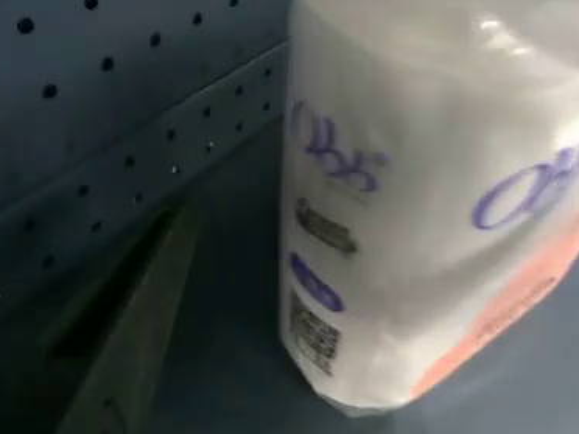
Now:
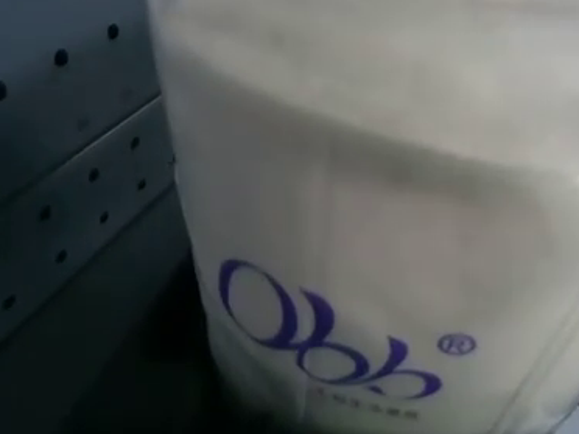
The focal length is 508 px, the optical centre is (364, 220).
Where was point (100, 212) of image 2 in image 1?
[206, 142]
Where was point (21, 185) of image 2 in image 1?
[158, 111]
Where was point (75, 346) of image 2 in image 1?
[181, 236]
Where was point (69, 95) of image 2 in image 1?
[198, 48]
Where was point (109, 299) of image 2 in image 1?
[207, 208]
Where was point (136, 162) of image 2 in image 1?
[236, 107]
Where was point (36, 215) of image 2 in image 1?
[165, 135]
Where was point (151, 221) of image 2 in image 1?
[242, 156]
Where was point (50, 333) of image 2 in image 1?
[164, 225]
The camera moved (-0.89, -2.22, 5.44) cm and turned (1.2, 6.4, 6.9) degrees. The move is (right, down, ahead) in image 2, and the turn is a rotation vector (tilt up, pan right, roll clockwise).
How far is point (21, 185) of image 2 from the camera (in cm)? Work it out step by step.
Same point in image 1: (158, 111)
Lens distortion: too large to triangulate
Depth ≈ 18.3 cm
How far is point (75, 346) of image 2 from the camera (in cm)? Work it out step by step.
Same point in image 1: (181, 236)
Lens distortion: small
With the camera's turn undone = (181, 236) rotated by (-1.2, -6.4, -6.9) degrees = (118, 274)
Parallax in y = 274 - 346 = -72 px
Pixels from centre = 274 - 220 = 54 px
Depth = (focal length · move down - pixels from centre · move ahead) / parallax = (508 · (-2.22) - 54 · 5.44) / (-72) = (-1127.76 - 293.76) / (-72) = -1421.52 / (-72) = 19.7 cm
